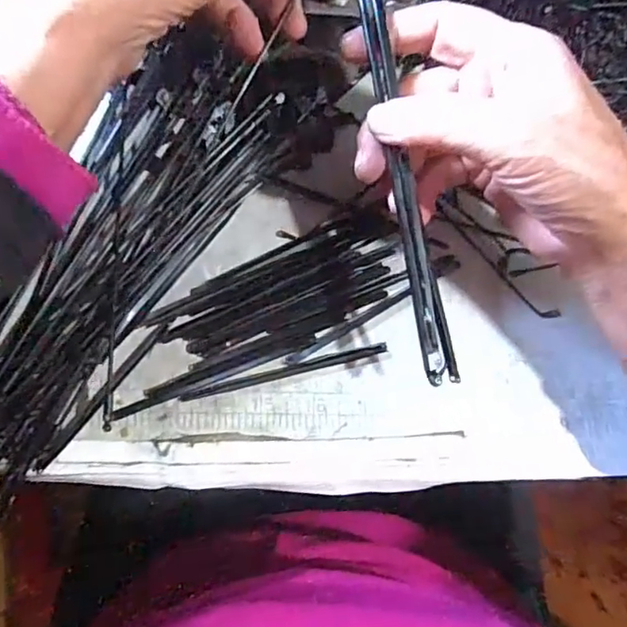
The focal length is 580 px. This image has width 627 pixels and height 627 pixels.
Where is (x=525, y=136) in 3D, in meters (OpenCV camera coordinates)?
(0.073, -0.061, 0.208)

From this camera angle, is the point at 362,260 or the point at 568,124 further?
the point at 362,260

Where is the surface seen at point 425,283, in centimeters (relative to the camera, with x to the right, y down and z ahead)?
(4.6, -1.2, 24.3)

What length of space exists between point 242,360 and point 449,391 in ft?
0.336

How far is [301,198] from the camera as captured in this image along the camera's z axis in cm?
28.8

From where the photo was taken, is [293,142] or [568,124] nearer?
[568,124]

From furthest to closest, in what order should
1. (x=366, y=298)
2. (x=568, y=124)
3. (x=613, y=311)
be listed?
(x=366, y=298) > (x=613, y=311) > (x=568, y=124)

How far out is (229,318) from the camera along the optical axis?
27.3cm

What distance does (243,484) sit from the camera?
261mm

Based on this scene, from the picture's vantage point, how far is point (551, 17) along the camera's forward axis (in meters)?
0.323

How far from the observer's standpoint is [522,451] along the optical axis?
11.28 inches

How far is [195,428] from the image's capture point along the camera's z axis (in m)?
0.262

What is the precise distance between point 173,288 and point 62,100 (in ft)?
0.338

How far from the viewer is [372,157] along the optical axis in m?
0.239

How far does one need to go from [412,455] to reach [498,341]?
0.073 m

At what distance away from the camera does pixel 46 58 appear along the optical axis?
0.568ft

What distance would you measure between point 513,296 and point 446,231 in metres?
0.048

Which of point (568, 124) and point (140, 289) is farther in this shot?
point (140, 289)

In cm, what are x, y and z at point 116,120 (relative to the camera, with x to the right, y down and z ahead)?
(-9.3, -9.0, 27.2)

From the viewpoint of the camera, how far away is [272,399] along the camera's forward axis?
0.270m

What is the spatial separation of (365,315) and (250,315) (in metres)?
0.056

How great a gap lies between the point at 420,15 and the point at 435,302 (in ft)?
0.374

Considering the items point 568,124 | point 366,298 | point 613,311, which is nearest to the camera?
point 568,124
